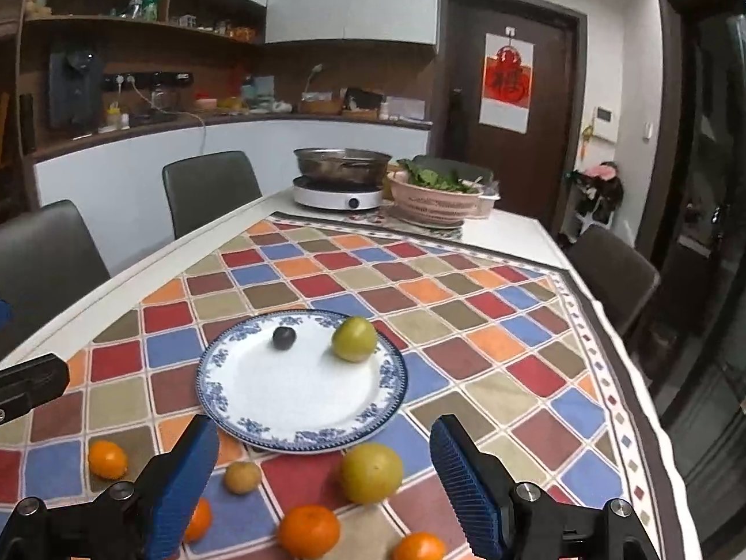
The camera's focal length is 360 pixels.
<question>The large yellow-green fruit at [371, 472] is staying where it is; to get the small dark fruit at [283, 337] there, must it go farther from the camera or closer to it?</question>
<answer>closer</answer>
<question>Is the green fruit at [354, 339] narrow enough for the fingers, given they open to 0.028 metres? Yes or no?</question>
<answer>No.</answer>
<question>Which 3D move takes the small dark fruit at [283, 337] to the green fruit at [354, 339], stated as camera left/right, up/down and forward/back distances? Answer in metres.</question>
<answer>0.077 right, 0.001 down, 0.027 back</answer>
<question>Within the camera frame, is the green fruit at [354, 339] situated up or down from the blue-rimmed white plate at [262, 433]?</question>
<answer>up</answer>
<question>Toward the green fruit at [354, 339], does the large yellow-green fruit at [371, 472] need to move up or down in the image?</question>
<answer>up</answer>
